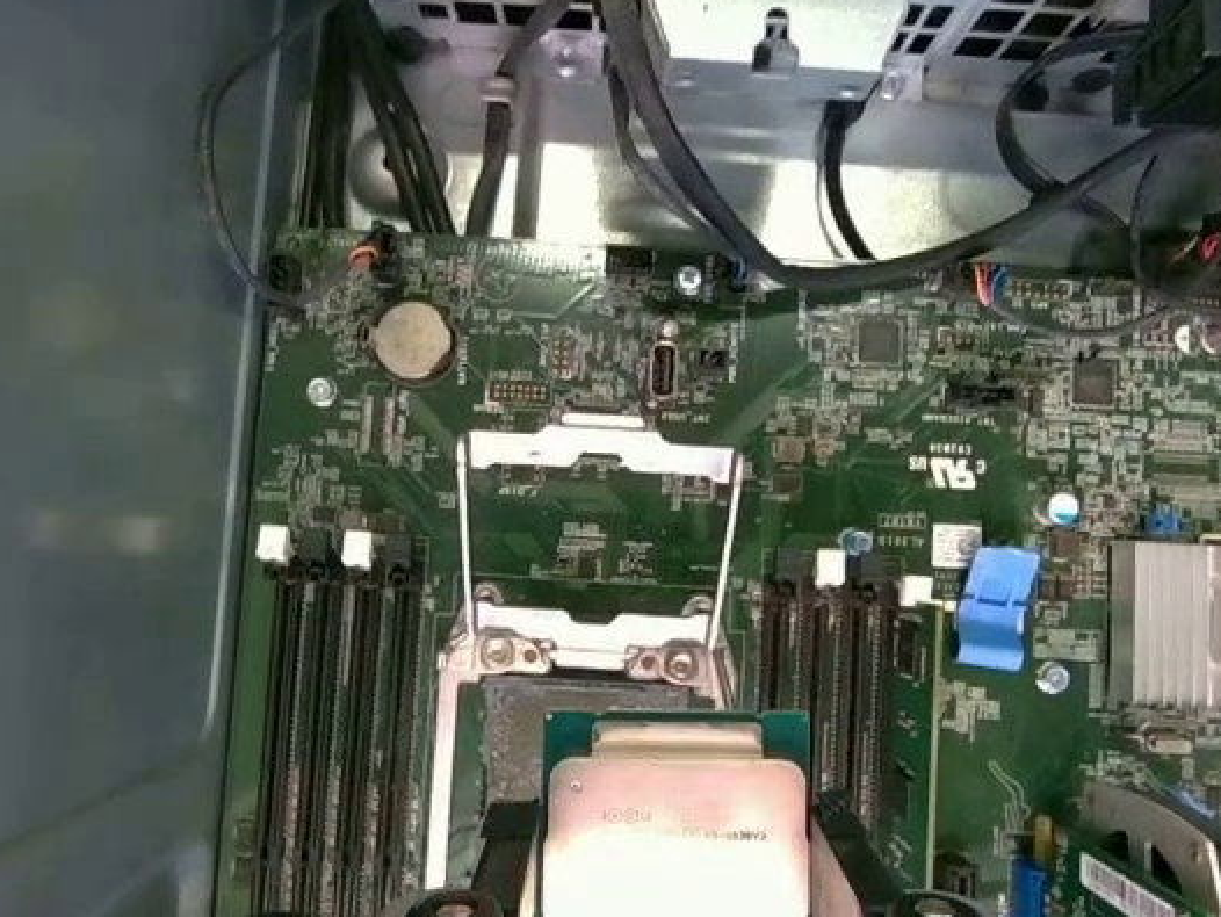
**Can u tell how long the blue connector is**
The estimate for the length of the blue connector is 0.031 m.

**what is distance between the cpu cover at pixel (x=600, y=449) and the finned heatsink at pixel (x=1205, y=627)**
Measured in 3D, the distance from the cpu cover to the finned heatsink is 0.159 m.

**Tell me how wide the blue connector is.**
Width-wise, the blue connector comes in at 0.018 m.

